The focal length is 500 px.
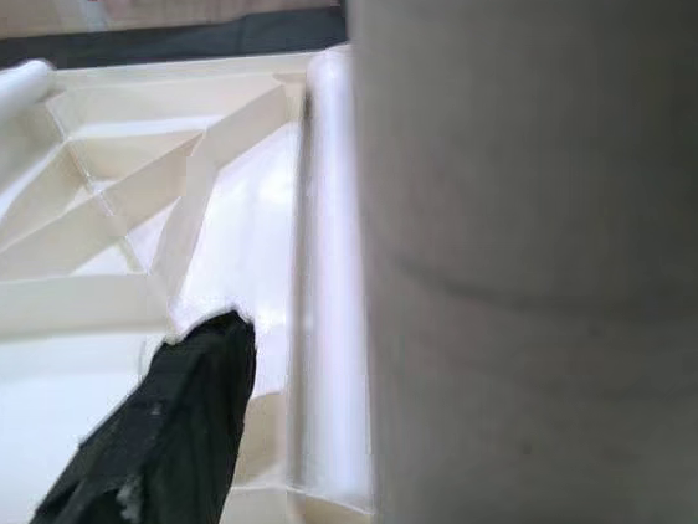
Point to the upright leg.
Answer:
[564, 288]

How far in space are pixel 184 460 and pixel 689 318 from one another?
6.1cm

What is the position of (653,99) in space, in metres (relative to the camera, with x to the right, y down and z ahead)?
(0.025, -0.013, 0.041)

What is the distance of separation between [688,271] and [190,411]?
0.061m

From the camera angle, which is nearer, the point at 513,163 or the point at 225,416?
the point at 513,163

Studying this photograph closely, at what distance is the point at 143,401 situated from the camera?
2.71 inches

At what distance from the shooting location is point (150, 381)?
7.3 cm

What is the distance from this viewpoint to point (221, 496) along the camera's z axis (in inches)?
3.11

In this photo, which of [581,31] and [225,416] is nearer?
[581,31]

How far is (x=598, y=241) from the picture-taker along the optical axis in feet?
0.150

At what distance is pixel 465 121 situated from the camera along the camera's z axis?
57 millimetres

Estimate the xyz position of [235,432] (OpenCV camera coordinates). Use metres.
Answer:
(-0.020, 0.029, 0.087)

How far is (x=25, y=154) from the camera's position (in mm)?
362

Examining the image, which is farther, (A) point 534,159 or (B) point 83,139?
(B) point 83,139

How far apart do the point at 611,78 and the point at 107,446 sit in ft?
0.225

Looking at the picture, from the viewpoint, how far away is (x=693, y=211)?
4.3 centimetres

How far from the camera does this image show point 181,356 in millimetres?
78
